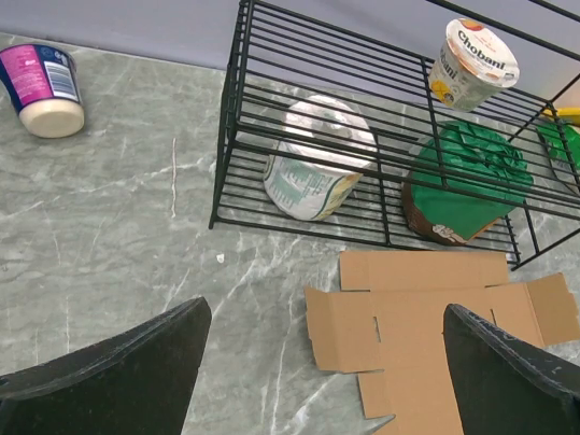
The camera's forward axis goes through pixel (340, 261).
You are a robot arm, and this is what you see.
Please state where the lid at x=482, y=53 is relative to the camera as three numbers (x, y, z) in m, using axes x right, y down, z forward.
(0.151, -0.221, 0.445)
